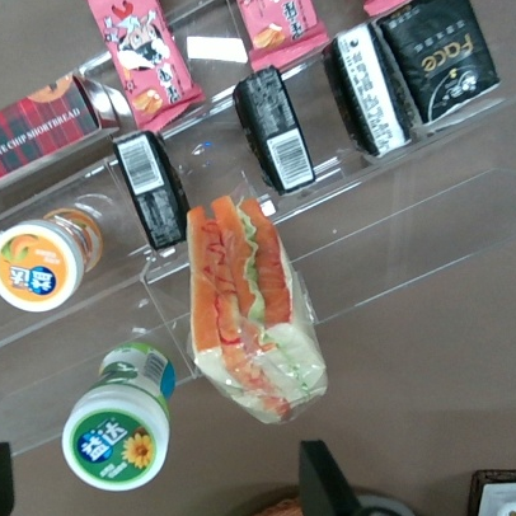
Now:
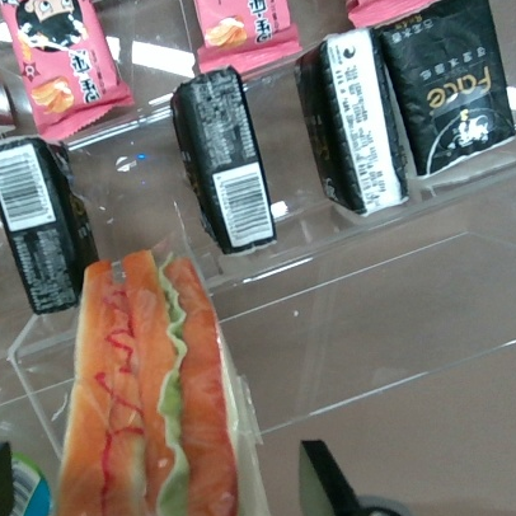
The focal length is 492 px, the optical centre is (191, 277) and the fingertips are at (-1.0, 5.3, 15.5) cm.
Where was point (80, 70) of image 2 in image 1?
[165, 80]
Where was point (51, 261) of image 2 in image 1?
[163, 212]
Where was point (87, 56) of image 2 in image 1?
[169, 69]
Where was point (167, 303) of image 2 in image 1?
[243, 224]
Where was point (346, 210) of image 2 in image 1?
[367, 155]
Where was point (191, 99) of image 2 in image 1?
[247, 91]
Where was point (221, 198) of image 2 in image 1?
[274, 156]
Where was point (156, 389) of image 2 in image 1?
[241, 269]
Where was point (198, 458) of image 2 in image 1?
[269, 296]
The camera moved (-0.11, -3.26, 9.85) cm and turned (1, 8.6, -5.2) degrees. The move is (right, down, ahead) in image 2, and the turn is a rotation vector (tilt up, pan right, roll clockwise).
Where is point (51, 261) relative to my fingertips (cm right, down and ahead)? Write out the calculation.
Same point in image 1: (163, 212)
Lens distortion: small
Corrected for the turn = (163, 212) rotated by (-1, -8.6, 5.2) degrees = (94, 214)
Parallax in y = 214 - 261 = -47 px
Pixels from centre = 214 - 277 = -63 px
Depth = (focal length · move down - pixels from centre · move ahead) / parallax = (492 · (-3.26) - (-63) · 9.85) / (-47) = (-1603.92 - (-620.55)) / (-47) = -983.37 / (-47) = 20.9 cm
Right of the camera = (x - centre x) · depth / focal length = (51 - 191) · 20.9 / 492 = -5.9 cm
Down from the camera = (y - centre y) · depth / focal length = (261 - 277) · 20.9 / 492 = -0.7 cm
Offset = (right, down, depth) - fingertips = (-5.9, -0.7, 20.9) - (-1.0, 5.3, 15.5) = (-4.9, -6.0, 5.4) cm
Between the fingers? no
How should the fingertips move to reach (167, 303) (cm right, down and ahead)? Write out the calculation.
Same point in image 1: (243, 224)
Lens distortion: small
Corrected for the turn = (243, 224) rotated by (-1, -8.6, 5.2) degrees = (173, 234)
Parallax in y = 234 - 303 = -69 px
Pixels from centre = 234 - 277 = -43 px
Depth = (focal length · move down - pixels from centre · move ahead) / parallax = (492 · (-3.26) - (-43) · 9.85) / (-69) = (-1603.92 - (-423.55)) / (-69) = -1180.37 / (-69) = 17.1 cm
Right of the camera = (x - centre x) · depth / focal length = (167 - 191) · 17.1 / 492 = -0.8 cm
Down from the camera = (y - centre y) · depth / focal length = (303 - 277) · 17.1 / 492 = 0.9 cm
Offset = (right, down, depth) - fingertips = (-0.8, 0.9, 17.1) - (-1.0, 5.3, 15.5) = (0.2, -4.4, 1.6) cm
Between the fingers? no
